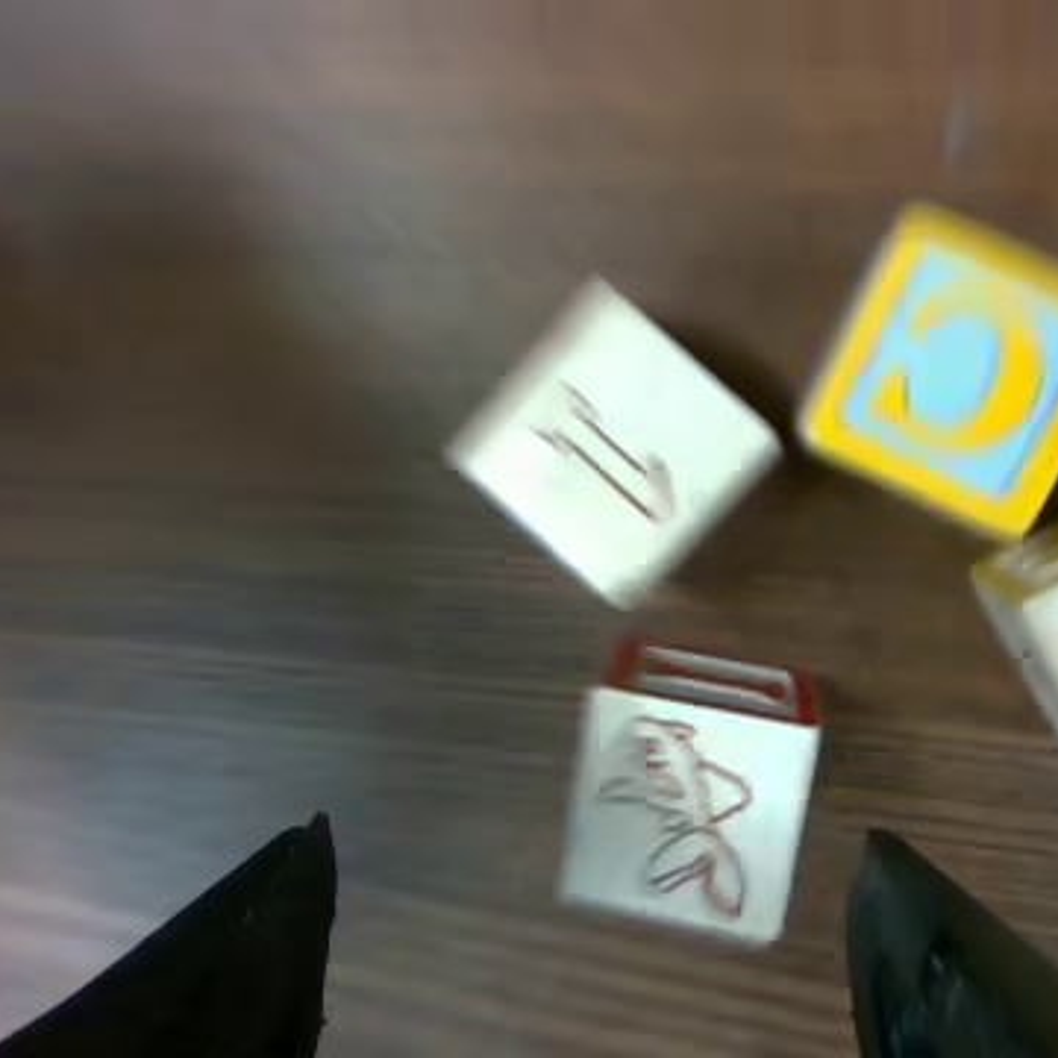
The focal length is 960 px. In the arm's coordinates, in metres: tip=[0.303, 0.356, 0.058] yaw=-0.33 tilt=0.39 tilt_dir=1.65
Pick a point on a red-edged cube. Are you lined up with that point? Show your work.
Red-edged cube: at (686, 794)
Going straight down, the gripper lands at: (627, 776)
Offset right in the image: about 0.008 m
Offset up in the image: about -0.002 m
Image right, in the arm's axes = (cos(yaw), sin(yaw)) = (cos(-0.33), sin(-0.33)) = (0.946, -0.324)
Image up, in the arm's axes = (-sin(yaw), cos(yaw)) = (0.324, 0.946)
Move = offset right * image right + offset up * image up = 0.008 * (0.946, -0.324) + (-0.002) * (0.324, 0.946) = (0.007, -0.004) m
Target = tip + move = (0.303, 0.356) + (0.007, -0.004) = (0.310, 0.352) m
Distance to move = sqrt(0.007^2 + (-0.004)^2) = 0.008 m
Lined up (within 0.02 m)? 0.008 < 0.02, so yes
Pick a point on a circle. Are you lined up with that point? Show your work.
Circle: at (968, 368)
Going straight down, the gripper lands at: (627, 776)
Offset right in the image: about 0.040 m
Offset up in the image: about 0.052 m
Image right, in the arm's axes = (cos(yaw), sin(yaw)) = (cos(-0.33), sin(-0.33)) = (0.946, -0.324)
Image up, in the arm's axes = (-sin(yaw), cos(yaw)) = (0.324, 0.946)
Move = offset right * image right + offset up * image up = 0.040 * (0.946, -0.324) + 0.052 * (0.324, 0.946) = (0.055, 0.036) m
Target = tip + move = (0.303, 0.356) + (0.055, 0.036) = (0.358, 0.392) m
Distance to move = sqrt(0.055^2 + 0.036^2) = 0.066 m
Lined up (within 0.02 m)? 0.066 >= 0.02, so no
